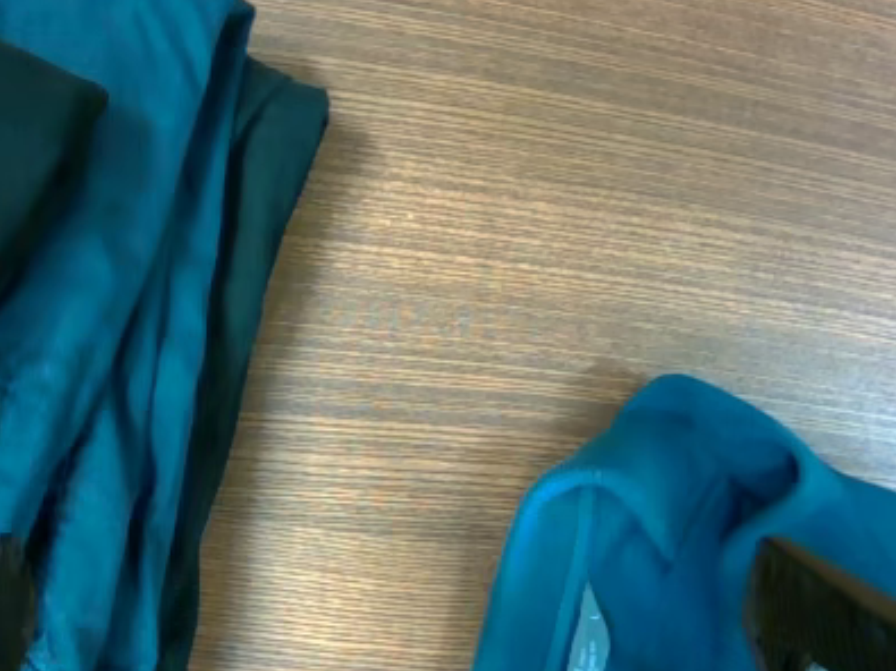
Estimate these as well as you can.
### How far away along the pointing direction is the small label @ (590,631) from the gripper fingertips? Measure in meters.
Close to 0.120 m.

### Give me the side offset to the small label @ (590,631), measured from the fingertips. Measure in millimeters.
It comes to 73 mm right.

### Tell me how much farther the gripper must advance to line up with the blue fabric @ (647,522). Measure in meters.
Something like 0.128 m.

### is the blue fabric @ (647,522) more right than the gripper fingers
Yep

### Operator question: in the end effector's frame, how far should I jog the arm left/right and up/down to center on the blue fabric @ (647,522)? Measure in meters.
Go 0.089 m right and 0.107 m down.

